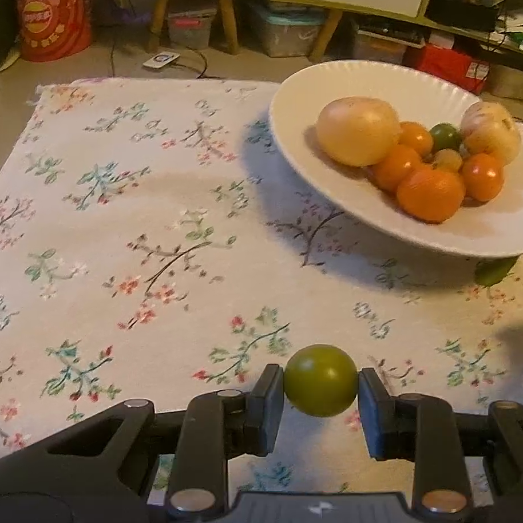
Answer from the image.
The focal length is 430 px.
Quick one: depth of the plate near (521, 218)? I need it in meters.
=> Estimated at 0.255 meters.
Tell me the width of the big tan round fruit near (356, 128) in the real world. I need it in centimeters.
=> 5.0 centimeters wide.
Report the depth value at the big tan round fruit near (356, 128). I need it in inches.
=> I'd estimate 9.2 inches.
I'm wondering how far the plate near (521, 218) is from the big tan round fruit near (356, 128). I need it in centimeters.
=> 12.3 centimeters
